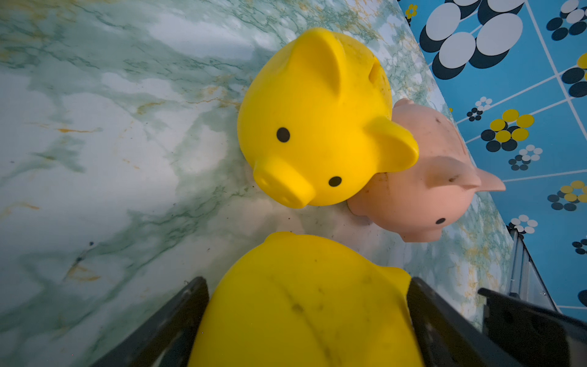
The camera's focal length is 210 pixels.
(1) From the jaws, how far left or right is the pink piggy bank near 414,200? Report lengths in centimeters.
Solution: right: 8.6
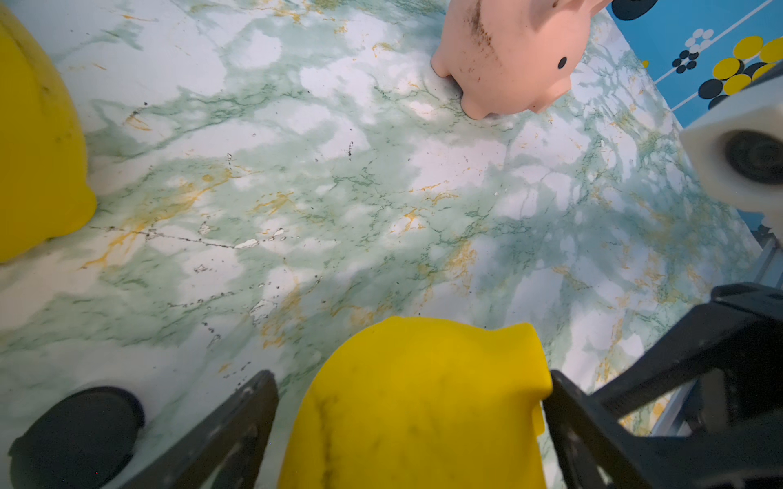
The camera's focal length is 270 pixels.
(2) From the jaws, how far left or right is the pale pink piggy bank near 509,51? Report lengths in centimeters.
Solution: right: 7.5
